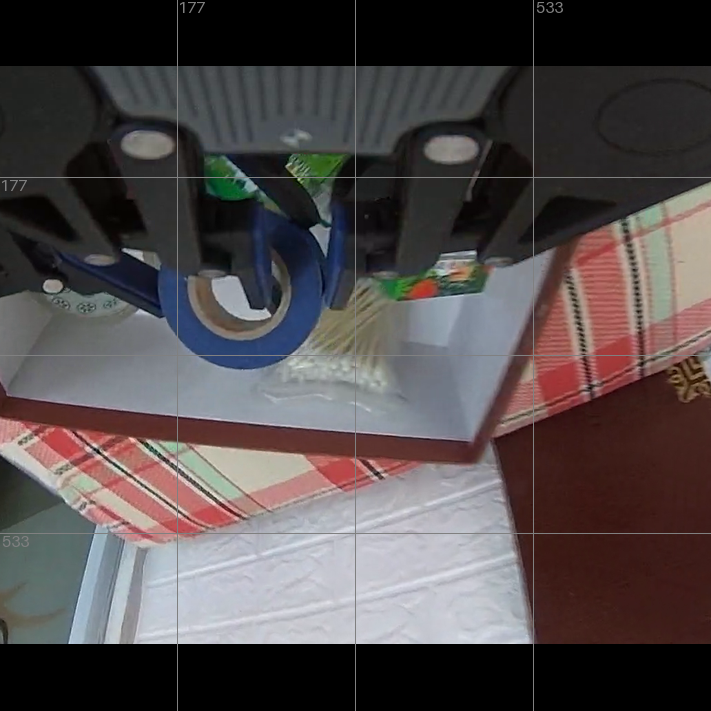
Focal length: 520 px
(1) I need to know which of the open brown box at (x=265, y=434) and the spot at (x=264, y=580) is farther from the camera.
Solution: spot at (x=264, y=580)
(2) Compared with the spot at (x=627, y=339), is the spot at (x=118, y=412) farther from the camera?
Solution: no
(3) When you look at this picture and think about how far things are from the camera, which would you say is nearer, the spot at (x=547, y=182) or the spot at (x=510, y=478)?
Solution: spot at (x=547, y=182)
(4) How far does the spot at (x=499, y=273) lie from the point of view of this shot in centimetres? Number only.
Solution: 25.8
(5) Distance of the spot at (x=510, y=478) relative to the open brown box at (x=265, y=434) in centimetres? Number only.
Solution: 22.2
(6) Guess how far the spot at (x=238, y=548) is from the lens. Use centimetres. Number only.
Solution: 51.6
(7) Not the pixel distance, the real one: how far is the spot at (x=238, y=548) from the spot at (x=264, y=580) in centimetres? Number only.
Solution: 5.8
